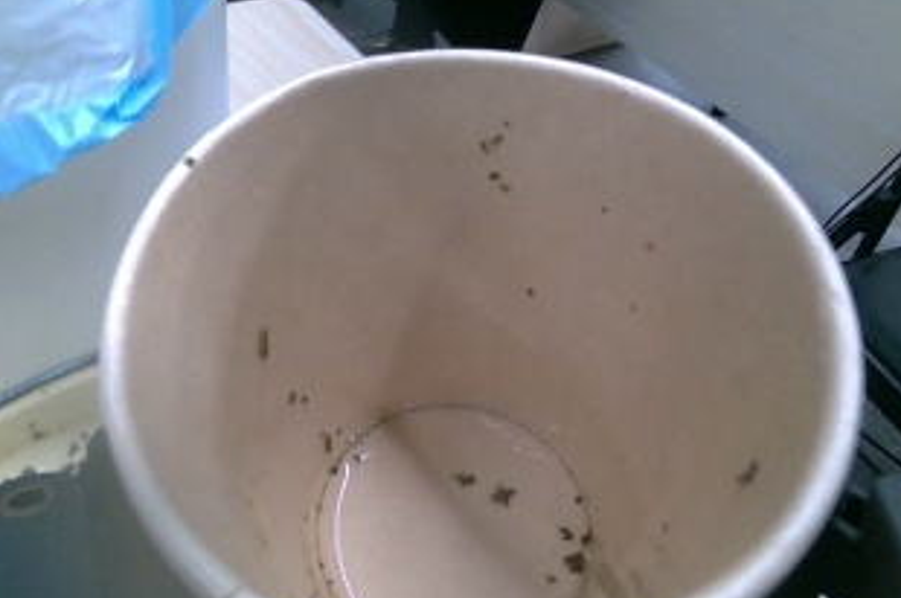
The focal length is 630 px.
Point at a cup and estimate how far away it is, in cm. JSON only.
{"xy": [481, 338], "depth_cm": 15.2}
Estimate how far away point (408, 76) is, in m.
0.095
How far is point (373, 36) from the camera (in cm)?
170.7
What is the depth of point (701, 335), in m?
0.092
